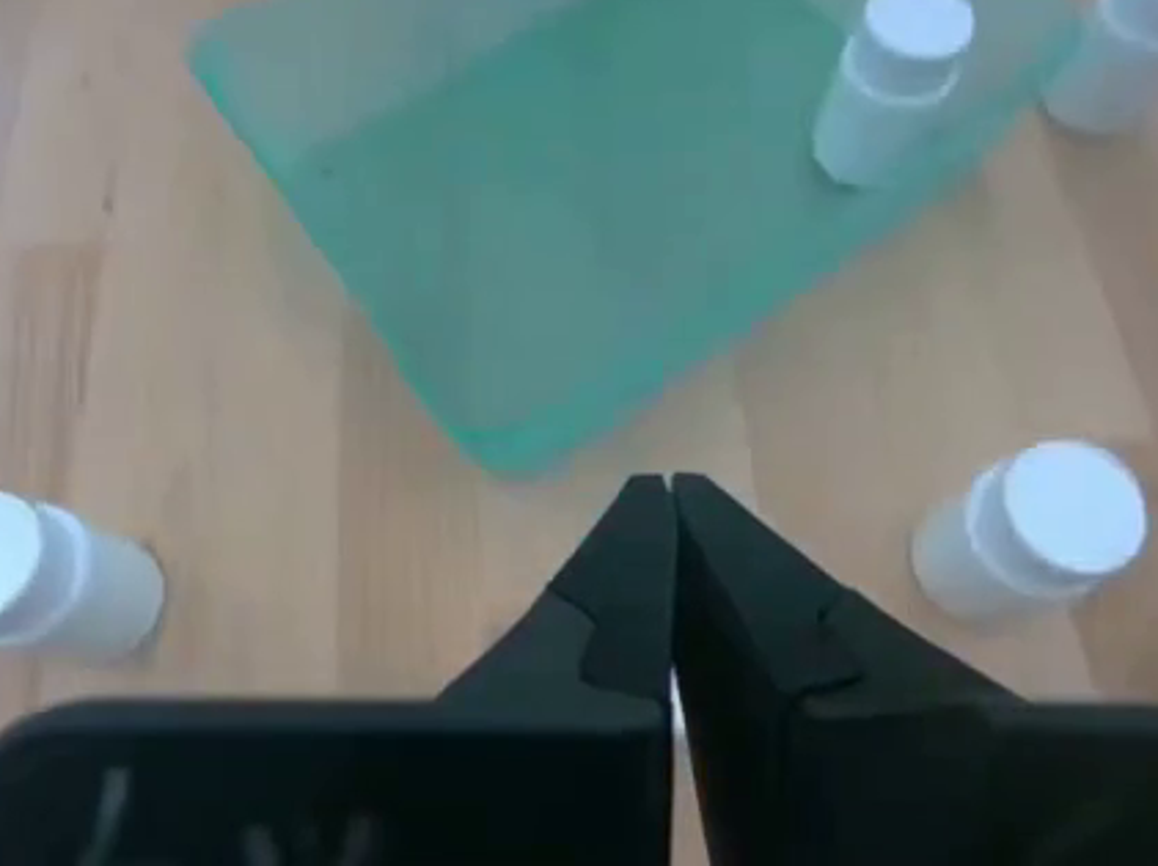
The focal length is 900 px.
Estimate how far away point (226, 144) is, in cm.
36.6
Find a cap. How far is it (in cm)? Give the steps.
Location: (914, 31)
Endpoints: (863, 19), (961, 54)
Size in pixels = √((961 − 863)² + (54 − 19)²) = 104 px
True size ≈ 3.4 cm
Distance = focal length × true size / size in pixels = 900 × 3.4 / 104 = 29.4 cm
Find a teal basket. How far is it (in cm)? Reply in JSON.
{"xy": [515, 100], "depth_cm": 37.2}
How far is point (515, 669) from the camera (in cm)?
6.2
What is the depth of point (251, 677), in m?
0.28
